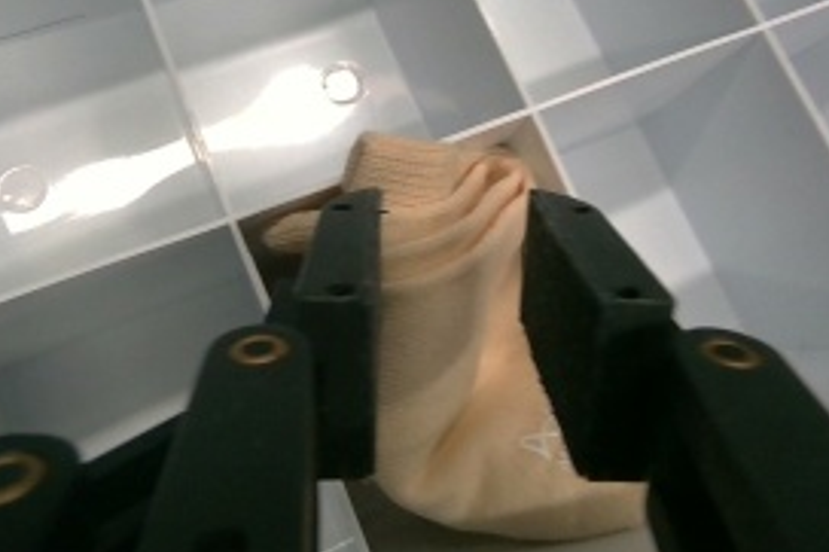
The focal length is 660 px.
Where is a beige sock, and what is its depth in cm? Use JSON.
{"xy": [473, 462], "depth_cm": 12.5}
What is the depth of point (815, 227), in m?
0.162
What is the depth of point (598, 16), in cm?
19.7
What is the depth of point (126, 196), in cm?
16.4
